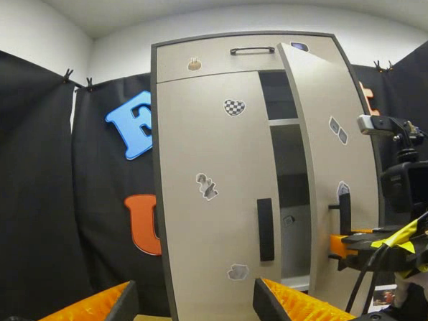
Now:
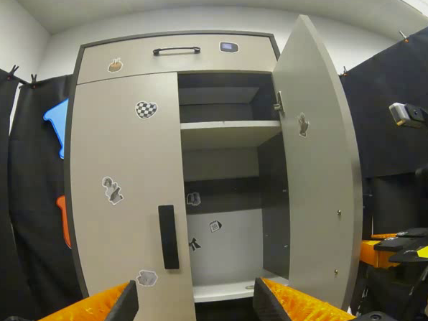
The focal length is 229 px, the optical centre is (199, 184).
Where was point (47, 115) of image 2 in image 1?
[109, 117]
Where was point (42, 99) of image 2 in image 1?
[101, 101]
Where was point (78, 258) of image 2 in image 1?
[167, 254]
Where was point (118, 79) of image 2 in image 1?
[200, 77]
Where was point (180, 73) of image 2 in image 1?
[261, 72]
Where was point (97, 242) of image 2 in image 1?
[190, 239]
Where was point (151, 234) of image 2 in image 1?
[248, 228]
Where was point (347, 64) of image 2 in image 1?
[393, 59]
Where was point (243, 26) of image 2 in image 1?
[287, 23]
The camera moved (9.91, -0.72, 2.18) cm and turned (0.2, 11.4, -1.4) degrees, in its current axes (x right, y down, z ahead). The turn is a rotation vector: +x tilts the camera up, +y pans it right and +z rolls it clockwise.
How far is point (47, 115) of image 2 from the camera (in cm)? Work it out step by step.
In image 1: (109, 117)
Lens distortion: too large to triangulate
Depth ≈ 84.1 cm
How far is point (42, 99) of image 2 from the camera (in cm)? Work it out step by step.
In image 1: (101, 101)
Lens distortion: too large to triangulate
Depth ≈ 84.2 cm
